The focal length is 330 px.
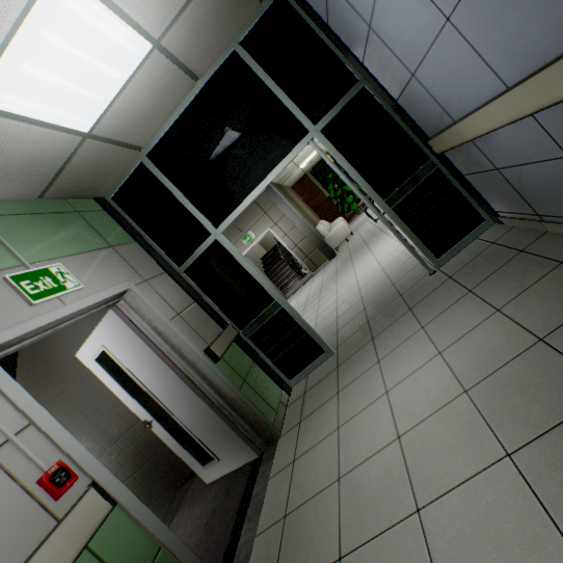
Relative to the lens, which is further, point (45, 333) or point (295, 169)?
point (295, 169)

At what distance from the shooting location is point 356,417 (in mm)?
2640

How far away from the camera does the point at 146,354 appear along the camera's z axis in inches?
133

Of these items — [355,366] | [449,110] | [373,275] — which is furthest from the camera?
[373,275]

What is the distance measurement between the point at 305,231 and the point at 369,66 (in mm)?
7600

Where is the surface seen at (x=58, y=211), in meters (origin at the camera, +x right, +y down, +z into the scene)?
(-2.17, -0.69, 3.29)

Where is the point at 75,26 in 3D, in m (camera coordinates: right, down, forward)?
(-1.32, -1.63, 2.09)

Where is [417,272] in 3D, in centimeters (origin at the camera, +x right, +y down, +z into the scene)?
(167, -12, 404)

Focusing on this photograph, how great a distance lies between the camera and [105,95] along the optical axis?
2.74m

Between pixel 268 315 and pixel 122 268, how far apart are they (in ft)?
5.57

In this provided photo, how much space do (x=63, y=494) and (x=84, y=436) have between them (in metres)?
3.64

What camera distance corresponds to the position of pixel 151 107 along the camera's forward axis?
10.8 ft

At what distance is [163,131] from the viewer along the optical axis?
3733 mm

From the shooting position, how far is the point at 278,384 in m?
4.10

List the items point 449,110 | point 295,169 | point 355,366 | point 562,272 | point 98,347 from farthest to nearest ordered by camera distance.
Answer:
1. point 295,169
2. point 98,347
3. point 355,366
4. point 449,110
5. point 562,272

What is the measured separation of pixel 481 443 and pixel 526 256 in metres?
1.63

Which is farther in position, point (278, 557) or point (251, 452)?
point (251, 452)

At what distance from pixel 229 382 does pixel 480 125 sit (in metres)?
3.02

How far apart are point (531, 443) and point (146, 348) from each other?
3.06 meters

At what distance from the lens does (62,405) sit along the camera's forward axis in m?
4.79

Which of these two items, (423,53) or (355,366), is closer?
(423,53)

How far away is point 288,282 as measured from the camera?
43.4 ft

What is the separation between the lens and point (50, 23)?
197cm
